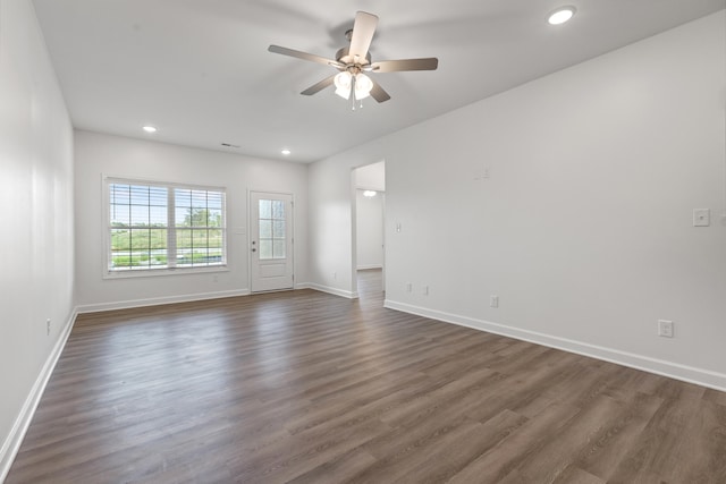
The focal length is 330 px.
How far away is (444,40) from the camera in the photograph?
2766mm

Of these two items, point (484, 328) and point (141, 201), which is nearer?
point (484, 328)

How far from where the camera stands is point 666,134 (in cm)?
267

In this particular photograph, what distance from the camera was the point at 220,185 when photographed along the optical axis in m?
6.29

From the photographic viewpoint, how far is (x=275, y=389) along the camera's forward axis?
2.48m

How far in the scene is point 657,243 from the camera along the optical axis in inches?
108

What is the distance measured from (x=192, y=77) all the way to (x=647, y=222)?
4.45 metres

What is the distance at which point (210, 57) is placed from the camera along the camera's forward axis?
3.00 m

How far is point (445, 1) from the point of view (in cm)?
233

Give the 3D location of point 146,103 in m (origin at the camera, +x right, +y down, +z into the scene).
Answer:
(-2.63, -1.68, 4.00)

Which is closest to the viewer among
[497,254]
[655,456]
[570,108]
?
[655,456]

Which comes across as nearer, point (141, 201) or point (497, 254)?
point (497, 254)

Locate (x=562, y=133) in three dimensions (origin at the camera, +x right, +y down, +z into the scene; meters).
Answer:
(1.98, -1.08, 3.27)

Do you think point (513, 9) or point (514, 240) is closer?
point (513, 9)

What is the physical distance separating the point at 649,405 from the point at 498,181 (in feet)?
7.99

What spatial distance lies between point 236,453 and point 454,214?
350 centimetres

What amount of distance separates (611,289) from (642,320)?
320 mm

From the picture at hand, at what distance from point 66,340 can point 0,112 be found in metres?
3.04

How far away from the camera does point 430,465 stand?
165 cm

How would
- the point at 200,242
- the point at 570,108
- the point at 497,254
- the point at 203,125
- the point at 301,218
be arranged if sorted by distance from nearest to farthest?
the point at 570,108
the point at 497,254
the point at 203,125
the point at 200,242
the point at 301,218

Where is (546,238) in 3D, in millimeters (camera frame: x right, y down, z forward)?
(1899, -35, 3414)

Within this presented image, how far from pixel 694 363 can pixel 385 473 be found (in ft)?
8.73

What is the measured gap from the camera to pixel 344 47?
9.40ft
